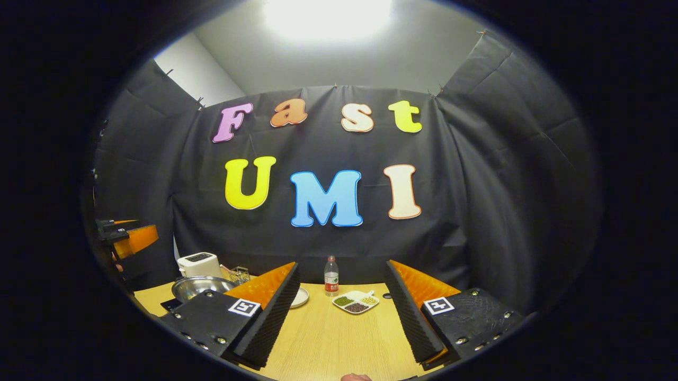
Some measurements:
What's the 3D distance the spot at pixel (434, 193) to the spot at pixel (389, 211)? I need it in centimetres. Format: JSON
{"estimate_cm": 26.1}
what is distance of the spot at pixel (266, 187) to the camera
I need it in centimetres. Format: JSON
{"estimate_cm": 82.4}
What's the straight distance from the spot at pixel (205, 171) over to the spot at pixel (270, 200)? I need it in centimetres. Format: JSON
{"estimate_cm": 49.6}
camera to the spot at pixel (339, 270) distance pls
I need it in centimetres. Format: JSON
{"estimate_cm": 74.4}
